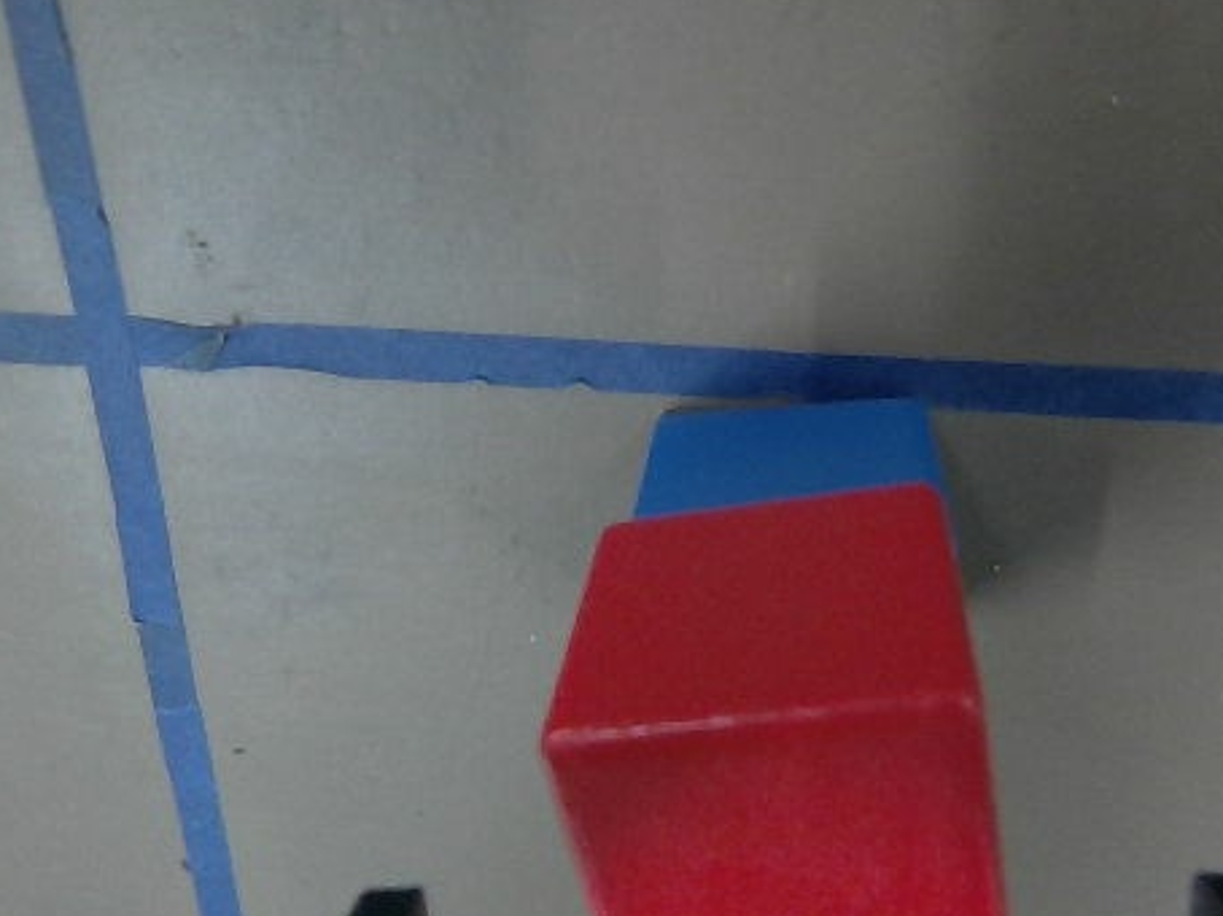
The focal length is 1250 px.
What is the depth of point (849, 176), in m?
0.205
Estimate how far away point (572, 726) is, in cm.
14.1
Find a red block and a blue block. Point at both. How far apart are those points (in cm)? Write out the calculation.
Red block: at (766, 728), depth ~ 13.7 cm
Blue block: at (712, 456), depth ~ 20.7 cm
Gap in the image plane ~ 3.0 cm
Depth gap = 20.7 - 13.7 = 7.0 cm
Straight-line distance = sqrt(gap in the image plane**2 + depth gap**2) = sqrt(3.0**2 + 7.0**2) = 7.6 cm
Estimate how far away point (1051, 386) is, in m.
0.219
